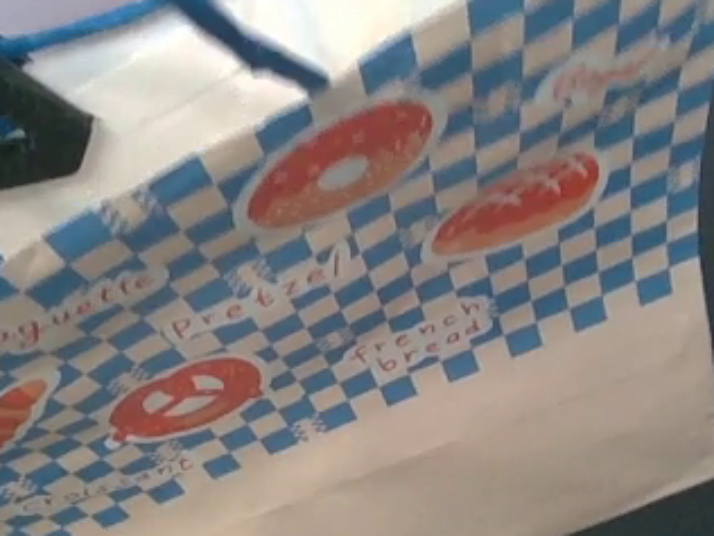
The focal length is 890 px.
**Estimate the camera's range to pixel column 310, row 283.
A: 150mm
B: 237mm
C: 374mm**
B: 237mm

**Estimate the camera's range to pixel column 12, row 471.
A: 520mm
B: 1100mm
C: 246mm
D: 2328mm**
C: 246mm

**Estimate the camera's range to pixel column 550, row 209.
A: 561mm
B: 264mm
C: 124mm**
B: 264mm

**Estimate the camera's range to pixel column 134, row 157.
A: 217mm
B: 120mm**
A: 217mm

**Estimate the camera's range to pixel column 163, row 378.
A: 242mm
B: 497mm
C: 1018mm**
A: 242mm

